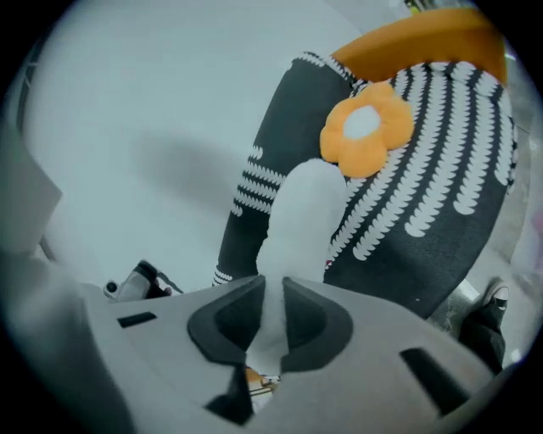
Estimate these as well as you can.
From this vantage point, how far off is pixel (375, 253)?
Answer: The depth is 24.9 centimetres.
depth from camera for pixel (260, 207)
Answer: 56.0 centimetres from the camera.
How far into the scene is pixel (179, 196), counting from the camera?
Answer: Pixel (179, 196) sits about 52.1 centimetres away.
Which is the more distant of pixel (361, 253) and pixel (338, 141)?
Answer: Pixel (338, 141), I'd say.
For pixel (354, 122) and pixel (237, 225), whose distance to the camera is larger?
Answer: I think pixel (237, 225).
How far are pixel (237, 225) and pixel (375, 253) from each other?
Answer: It's about 54.9 centimetres.
